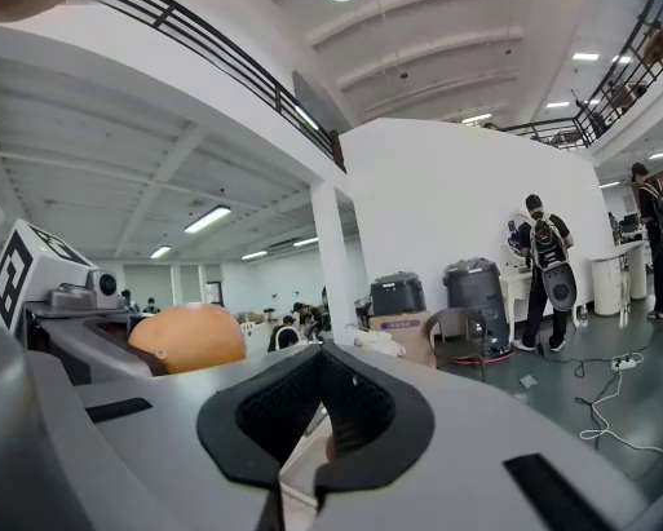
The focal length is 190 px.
At what distance from the camera does the spot at pixel column 228, row 82 appear?
1: 1.4 ft
2: 3.0 ft
2
i need the depth for the spot at pixel column 402, row 274
1: 12.0 ft
2: 7.1 ft
2
Quick check: how far is the spot at pixel column 371, row 136 from the spot at pixel column 478, row 364?
1: 11.0 ft
2: 19.5 ft
1
